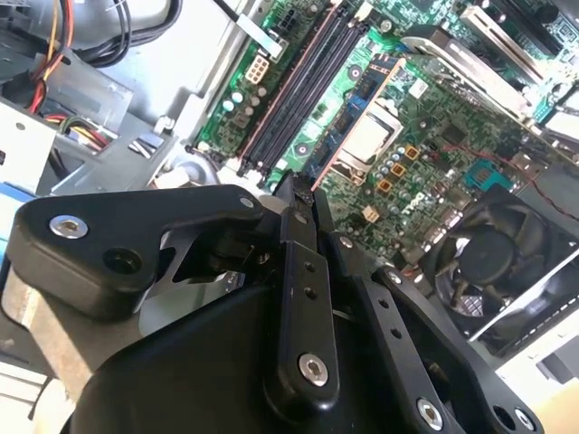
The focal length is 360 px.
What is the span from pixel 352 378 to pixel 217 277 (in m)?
0.049

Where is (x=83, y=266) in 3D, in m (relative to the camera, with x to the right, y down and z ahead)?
(-0.037, 0.009, 0.064)

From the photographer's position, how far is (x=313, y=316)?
0.076 meters

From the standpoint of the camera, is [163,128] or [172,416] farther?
[163,128]

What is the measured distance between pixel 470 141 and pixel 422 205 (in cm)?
7.1

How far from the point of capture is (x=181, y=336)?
0.065 m

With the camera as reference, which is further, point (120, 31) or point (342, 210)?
point (342, 210)

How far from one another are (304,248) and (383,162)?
0.242 meters

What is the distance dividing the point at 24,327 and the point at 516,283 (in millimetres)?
256

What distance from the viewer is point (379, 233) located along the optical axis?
1.179 ft

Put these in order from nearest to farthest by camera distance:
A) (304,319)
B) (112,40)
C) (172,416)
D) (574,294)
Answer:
(172,416)
(304,319)
(574,294)
(112,40)

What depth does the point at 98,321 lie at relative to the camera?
0.067 meters

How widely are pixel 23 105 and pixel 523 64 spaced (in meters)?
0.353

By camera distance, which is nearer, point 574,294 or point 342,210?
point 574,294

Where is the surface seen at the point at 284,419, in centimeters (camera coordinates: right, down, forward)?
(-0.1, 3.4, 6.0)

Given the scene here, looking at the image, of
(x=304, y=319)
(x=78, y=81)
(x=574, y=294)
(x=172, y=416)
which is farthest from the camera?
(x=78, y=81)

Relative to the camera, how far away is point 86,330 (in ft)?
0.212

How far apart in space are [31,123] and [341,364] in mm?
157

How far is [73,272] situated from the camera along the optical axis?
0.208ft

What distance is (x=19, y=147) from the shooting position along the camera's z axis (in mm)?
154

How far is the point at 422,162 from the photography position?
0.326 metres

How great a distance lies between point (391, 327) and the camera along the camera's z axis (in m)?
0.084

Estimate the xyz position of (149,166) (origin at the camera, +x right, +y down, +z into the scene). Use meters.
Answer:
(-0.094, -0.034, 0.243)
